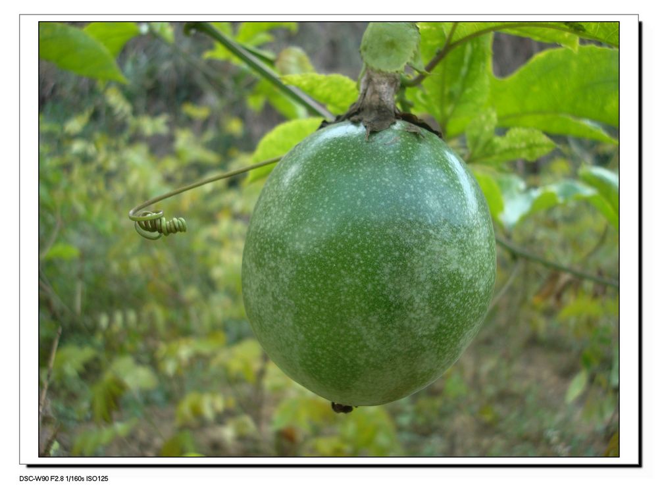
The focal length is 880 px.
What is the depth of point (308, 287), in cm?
18.3
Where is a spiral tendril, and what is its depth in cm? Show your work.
Location: (177, 224)
Edge pixels: (135, 230), (281, 156)
Apparent size = √((281 - 135)² + (230 - 156)²) = 164 px
Physical size ≈ 3.8 cm
Distance from the camera = focal length · physical size / apparent size = 880 · 3.8 / 164 = 20.4 cm
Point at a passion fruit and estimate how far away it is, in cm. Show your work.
Location: (368, 261)
Edge pixels: (343, 403), (396, 121)
Apparent size = √((396 - 343)² + (403 - 121)²) = 287 px
Physical size ≈ 6.1 cm
Distance from the camera = focal length · physical size / apparent size = 880 · 6.1 / 287 = 18.7 cm
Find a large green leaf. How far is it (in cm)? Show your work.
Location: (561, 92)
Edge pixels: (490, 103), (618, 84)
Apparent size = √((618 - 490)² + (103 - 84)²) = 129 px
Physical size ≈ 3.7 cm
Distance from the camera = focal length · physical size / apparent size = 880 · 3.7 / 129 = 25.2 cm
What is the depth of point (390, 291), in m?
0.181
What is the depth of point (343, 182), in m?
0.187
